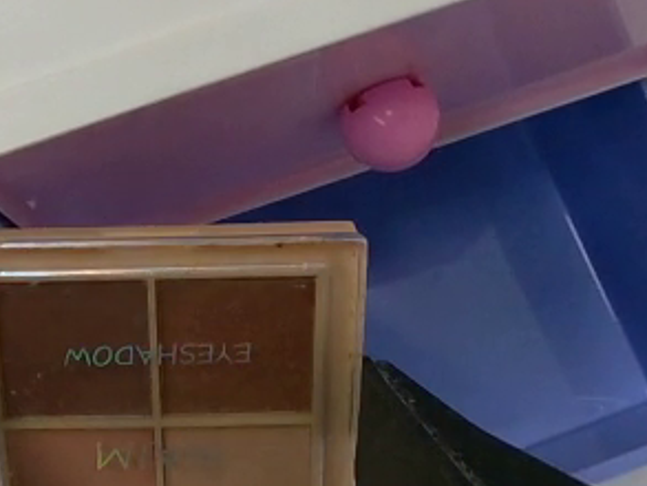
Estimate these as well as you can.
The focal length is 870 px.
What's the straight distance from the point at column 539, row 451 over to the point at column 219, row 336 in cm? Digits only. 16.3
Which is closer to the camera if you compare the point at column 133, row 465 and the point at column 539, row 451? point at column 133, row 465
Say the depth of the point at column 493, row 308. Give it in cm. Digits only. 28.7
Depth check: is the point at column 36, row 367 in front of the point at column 374, row 286 from the camera's point of view? Return a boolean. True
Determine whether the point at column 219, row 336 is positioned at a distance of less than 8.4 centimetres from the camera. Return a boolean. False
How far off is the point at column 228, row 263 from whoever took this picture in cm? Digits only. 13.2
The point at column 374, row 286 to the point at column 36, row 367, how far in cm? Digits only. 16.5
